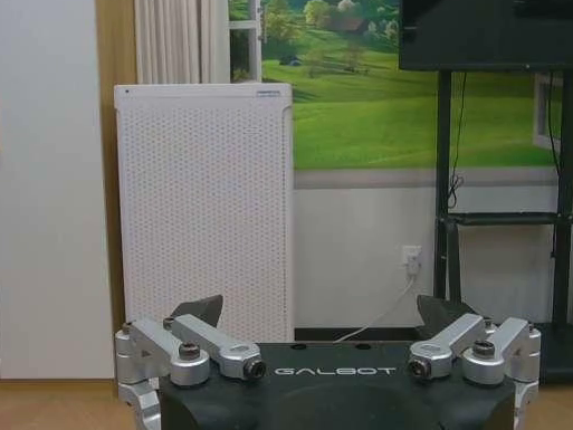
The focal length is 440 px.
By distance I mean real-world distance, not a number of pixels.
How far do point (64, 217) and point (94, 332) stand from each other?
15.63 inches

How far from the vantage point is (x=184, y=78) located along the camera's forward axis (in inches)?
67.01

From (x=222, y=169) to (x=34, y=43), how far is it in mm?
708

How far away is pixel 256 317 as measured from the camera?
4.722 feet

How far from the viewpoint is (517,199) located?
6.109 feet

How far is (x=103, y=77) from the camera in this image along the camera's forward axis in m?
1.416

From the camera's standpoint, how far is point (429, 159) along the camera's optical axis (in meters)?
1.857

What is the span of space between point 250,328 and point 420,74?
1.228 meters

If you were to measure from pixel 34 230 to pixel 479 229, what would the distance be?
1.707 meters

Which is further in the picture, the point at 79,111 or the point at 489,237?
the point at 489,237

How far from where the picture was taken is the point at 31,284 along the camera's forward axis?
58.35 inches

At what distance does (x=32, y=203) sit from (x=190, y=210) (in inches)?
20.55

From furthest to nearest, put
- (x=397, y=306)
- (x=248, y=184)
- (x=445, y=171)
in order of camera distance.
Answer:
(x=397, y=306) → (x=445, y=171) → (x=248, y=184)

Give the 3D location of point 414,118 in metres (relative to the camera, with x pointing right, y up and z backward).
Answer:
(0.542, 0.406, -1.837)

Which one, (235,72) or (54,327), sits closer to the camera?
(54,327)

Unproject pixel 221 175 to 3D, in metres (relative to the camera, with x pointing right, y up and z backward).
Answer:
(-0.202, 0.122, -1.381)

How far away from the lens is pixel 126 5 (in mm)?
1602

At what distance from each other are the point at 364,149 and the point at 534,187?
74.9 centimetres

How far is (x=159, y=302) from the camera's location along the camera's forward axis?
1444 mm

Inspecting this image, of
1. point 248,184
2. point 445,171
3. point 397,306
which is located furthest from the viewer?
point 397,306

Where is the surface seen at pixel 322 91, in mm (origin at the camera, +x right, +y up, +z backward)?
(150, 521, -1838)

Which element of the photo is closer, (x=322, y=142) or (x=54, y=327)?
(x=54, y=327)

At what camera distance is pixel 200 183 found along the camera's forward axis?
138.7cm
